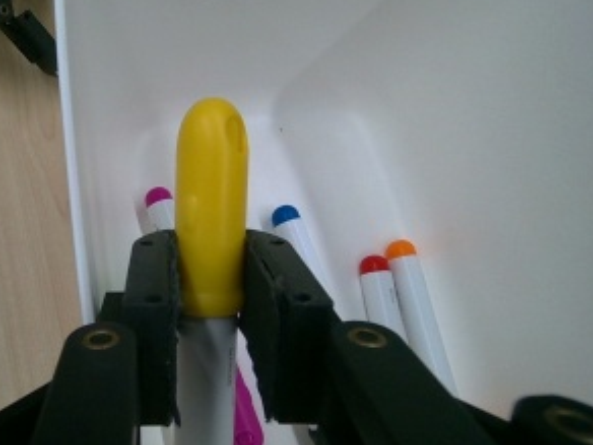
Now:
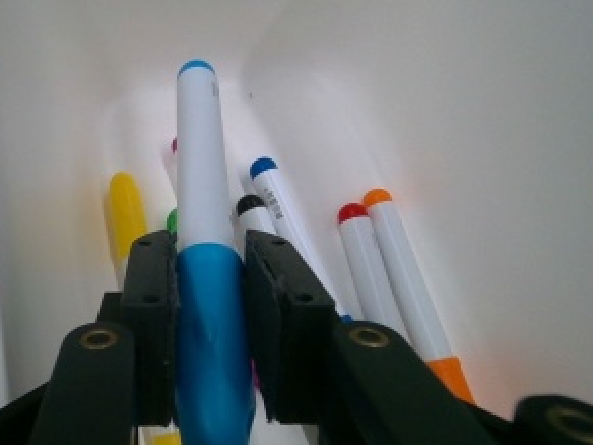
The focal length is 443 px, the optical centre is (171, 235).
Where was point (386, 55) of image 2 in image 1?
[424, 109]
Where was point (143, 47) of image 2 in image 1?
[179, 82]
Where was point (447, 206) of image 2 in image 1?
[469, 267]
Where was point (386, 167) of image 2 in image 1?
[411, 218]
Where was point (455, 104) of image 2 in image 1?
[491, 174]
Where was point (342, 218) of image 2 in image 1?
[363, 270]
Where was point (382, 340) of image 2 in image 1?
on the gripper
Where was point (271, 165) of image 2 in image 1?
[294, 215]
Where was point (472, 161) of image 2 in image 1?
[501, 232]
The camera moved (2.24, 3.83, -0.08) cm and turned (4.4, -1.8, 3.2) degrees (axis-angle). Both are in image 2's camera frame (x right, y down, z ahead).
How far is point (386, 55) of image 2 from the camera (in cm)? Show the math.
Same point in image 1: (424, 109)
Lens distortion: small
Without the rotation = (424, 109) rotated by (-4.4, 1.8, -3.2) degrees = (431, 129)
Parallax in y = 129 - 55 = 74 px
Pixels from centre = 129 - 235 = -106 px
Depth = (focal length * move down - pixels from centre * move ahead) / parallax = (443 * 3.83 - (-106) * (-0.08)) / 74 = (1696.69 - 8.48) / 74 = 1688.21 / 74 = 22.8 cm
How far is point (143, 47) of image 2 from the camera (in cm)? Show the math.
Same point in image 1: (179, 82)
Lens distortion: small
Without the rotation = (179, 82) rotated by (-4.4, 1.8, -3.2) degrees = (185, 118)
Parallax in y = 118 - 47 = 71 px
Pixels from centre = 118 - 235 = -117 px
Depth = (focal length * move down - pixels from centre * move ahead) / parallax = (443 * 3.83 - (-117) * (-0.08)) / 71 = (1696.69 - 9.36) / 71 = 1687.33 / 71 = 23.8 cm
